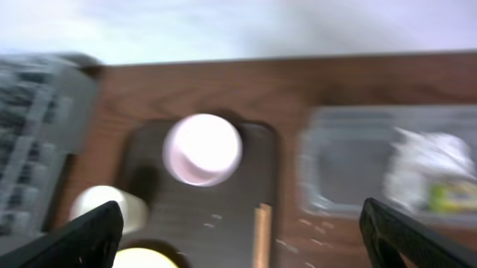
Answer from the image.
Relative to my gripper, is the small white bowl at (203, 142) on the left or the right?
Hmm, left.
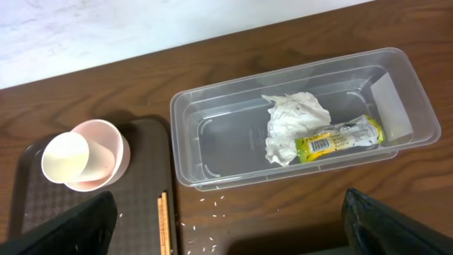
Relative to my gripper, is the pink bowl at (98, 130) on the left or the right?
Hmm, left.
